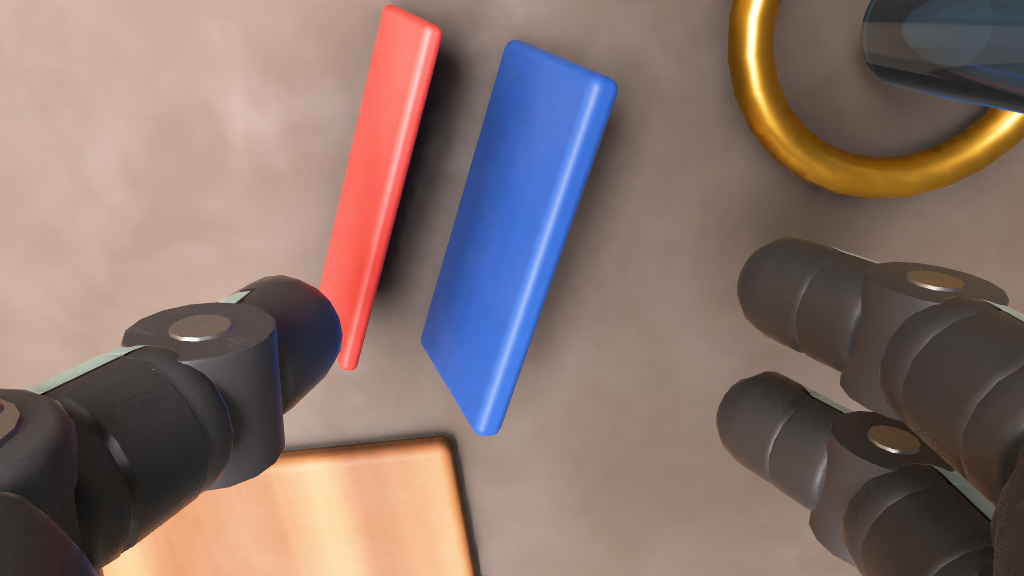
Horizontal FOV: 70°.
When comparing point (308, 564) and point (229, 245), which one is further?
point (308, 564)

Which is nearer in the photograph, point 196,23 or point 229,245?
point 196,23

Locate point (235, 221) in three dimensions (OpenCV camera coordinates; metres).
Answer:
(-0.083, -0.020, 0.220)

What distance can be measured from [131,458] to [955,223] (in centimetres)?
21.9

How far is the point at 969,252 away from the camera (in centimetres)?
21.7

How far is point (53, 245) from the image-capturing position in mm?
224

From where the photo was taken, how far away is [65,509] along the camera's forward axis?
9.0cm

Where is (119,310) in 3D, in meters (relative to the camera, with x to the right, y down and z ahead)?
(-0.124, 0.007, 0.231)

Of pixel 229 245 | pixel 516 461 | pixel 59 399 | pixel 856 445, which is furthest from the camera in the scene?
pixel 516 461

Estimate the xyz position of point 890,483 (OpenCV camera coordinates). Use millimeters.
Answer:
(63, 32, 121)

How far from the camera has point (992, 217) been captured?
0.21 meters

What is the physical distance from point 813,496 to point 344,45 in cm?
16.0

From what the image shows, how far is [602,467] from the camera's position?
0.25 metres

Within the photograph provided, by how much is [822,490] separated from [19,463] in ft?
0.41

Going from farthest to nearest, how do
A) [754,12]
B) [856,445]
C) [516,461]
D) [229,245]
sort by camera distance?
[516,461], [229,245], [754,12], [856,445]

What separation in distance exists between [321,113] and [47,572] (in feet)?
0.51

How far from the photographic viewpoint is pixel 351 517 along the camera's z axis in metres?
0.24

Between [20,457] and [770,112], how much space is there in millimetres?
178

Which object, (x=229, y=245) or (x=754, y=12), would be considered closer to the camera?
(x=754, y=12)

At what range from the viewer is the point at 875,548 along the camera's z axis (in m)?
0.12

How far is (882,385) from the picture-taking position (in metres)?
0.12

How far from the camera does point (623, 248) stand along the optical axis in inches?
8.65

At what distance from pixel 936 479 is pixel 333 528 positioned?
0.616ft
